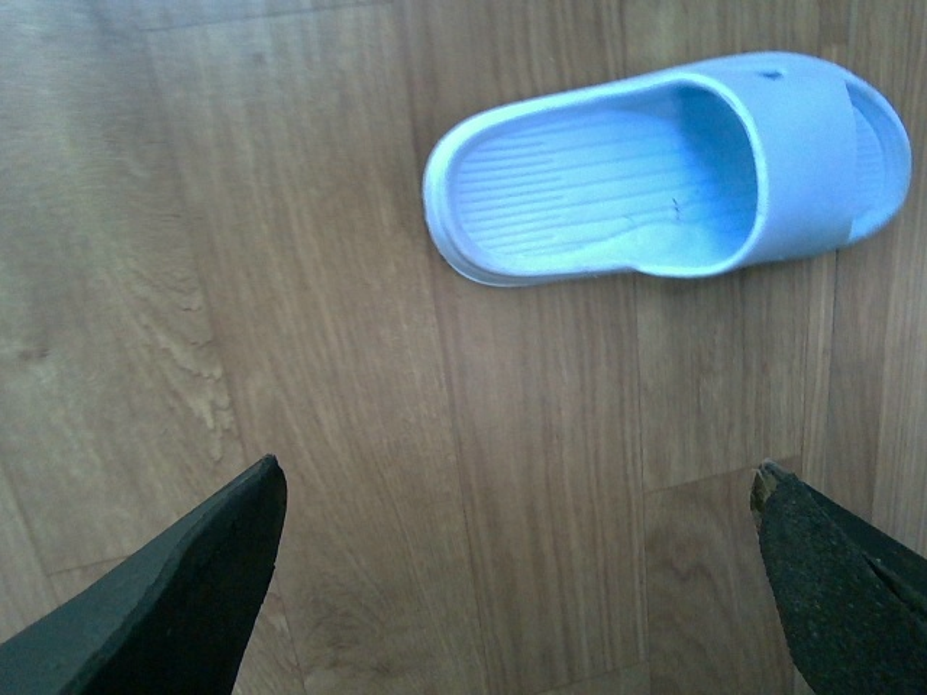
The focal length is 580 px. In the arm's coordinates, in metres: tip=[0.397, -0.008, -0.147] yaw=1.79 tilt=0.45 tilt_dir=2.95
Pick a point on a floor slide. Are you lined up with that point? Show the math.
Floor slide: pixel (667, 165)
Where the gripper would land: (400, 353)
Offset right in the picture ≈ 0.124 m
Offset up in the picture ≈ 0.095 m
Picture right, in the arm's axes = (cos(yaw), sin(yaw)) = (cos(1.79), sin(1.79)) = (-0.217, 0.976)
Picture up, in the arm's axes = (-sin(yaw), cos(yaw)) = (-0.976, -0.217)
Move = offset right * picture right + offset up * picture up = 0.124 * (-0.217, 0.976) + 0.095 * (-0.976, -0.217) = (-0.120, 0.100) m
New position = tip + move = (0.397, -0.008) + (-0.120, 0.100) = (0.277, 0.092) m
Distance to move = sqrt((-0.120)^2 + 0.100^2) = 0.156 m
Lined up (within 0.02 m)? 0.156 >= 0.02, so no
